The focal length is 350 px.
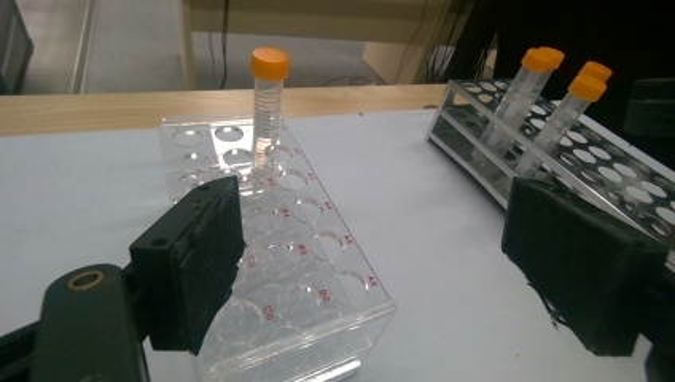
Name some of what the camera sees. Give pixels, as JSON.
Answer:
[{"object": "clear rack", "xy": [319, 263]}]

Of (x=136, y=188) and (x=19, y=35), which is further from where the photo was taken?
(x=19, y=35)

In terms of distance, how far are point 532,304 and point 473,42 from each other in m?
1.38

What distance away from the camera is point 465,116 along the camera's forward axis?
359 millimetres

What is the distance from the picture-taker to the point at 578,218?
0.244 ft

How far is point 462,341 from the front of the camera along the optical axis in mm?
221

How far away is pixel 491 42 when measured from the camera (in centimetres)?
140.7

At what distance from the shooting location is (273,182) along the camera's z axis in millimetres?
191

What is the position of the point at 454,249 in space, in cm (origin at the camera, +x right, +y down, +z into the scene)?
(9.5, 4.7, 27.9)

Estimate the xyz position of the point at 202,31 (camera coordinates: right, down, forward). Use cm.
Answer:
(-51.9, -62.0, 132.9)

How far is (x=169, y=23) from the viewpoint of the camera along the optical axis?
7.027 ft

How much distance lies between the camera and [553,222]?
0.267ft

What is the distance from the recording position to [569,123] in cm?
26.3

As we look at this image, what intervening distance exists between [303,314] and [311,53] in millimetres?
2322

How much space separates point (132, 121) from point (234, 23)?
3.846 feet

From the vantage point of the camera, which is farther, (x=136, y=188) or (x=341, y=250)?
(x=136, y=188)

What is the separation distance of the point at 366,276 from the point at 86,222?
195 mm

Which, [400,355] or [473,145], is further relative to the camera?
[473,145]
